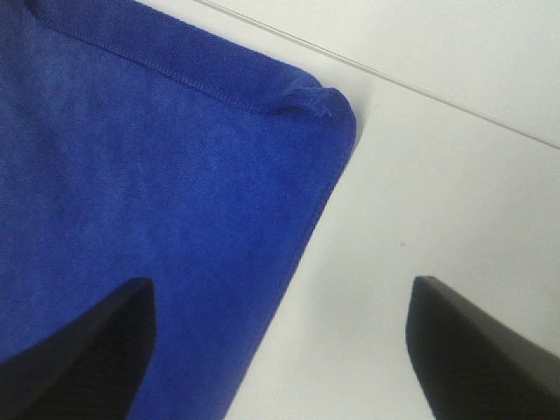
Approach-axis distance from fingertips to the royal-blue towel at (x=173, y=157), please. I'd say 17.0 centimetres.
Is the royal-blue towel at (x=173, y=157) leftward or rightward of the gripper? Left!
